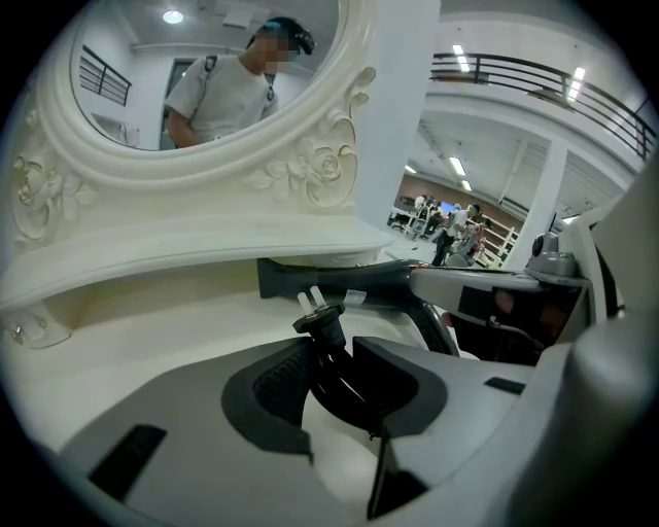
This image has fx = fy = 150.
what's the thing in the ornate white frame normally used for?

looking at your reflection

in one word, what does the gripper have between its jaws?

cable

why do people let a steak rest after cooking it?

so it keeps its juices

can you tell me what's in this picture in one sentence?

a gripper is holding a black cable with a two-pin plug over a white vanity with a carved mirror, and there are people and a railed balcony in the background.

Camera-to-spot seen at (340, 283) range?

7.8 in

